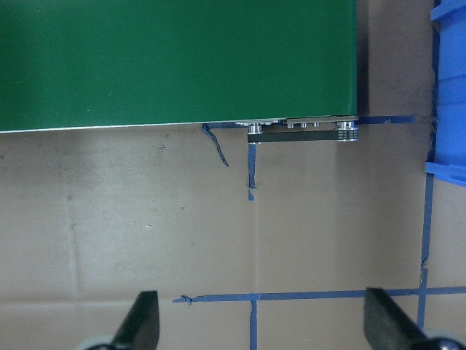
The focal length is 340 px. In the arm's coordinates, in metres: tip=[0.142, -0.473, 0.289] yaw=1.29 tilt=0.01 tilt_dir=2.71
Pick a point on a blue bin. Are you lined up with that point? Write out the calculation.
Blue bin: pixel (448, 167)
Going straight down, the gripper lands at: (243, 201)
Gap right in the picture ≈ 0.239 m
Gap up in the picture ≈ 0.045 m
Picture right, in the arm's axes = (cos(yaw), sin(yaw)) = (cos(1.29), sin(1.29)) = (0.277, 0.961)
Picture up, in the arm's axes = (-sin(yaw), cos(yaw)) = (-0.961, 0.277)
Move = gap right × picture right + gap up × picture up = 0.239 × (0.277, 0.961) + 0.045 × (-0.961, 0.277) = (0.023, 0.242) m
Target = tip + move = (0.142, -0.473) + (0.023, 0.242) = (0.165, -0.231) m
Length of the move = √(0.023² + 0.242²) = 0.243 m
Lined up (within 0.02 m)? 0.243 ≥ 0.02, so no
